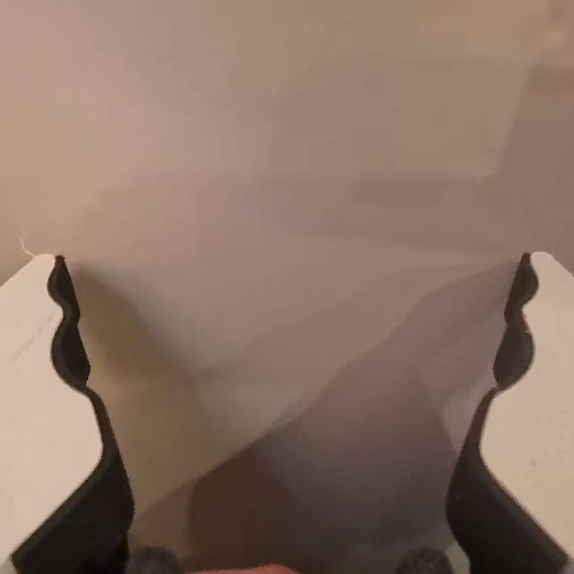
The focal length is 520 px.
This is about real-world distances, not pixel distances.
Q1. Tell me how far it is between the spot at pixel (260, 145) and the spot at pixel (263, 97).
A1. 14 millimeters

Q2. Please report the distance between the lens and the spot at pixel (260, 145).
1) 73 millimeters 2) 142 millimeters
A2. 2

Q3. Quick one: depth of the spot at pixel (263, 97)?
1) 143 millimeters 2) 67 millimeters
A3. 1

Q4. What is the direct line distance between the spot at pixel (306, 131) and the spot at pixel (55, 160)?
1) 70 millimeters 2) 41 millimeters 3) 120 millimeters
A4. 1

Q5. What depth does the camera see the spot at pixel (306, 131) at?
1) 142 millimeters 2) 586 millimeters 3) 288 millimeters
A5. 1

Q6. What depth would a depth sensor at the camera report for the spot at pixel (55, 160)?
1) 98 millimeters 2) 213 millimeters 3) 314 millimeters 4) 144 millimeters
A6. 4

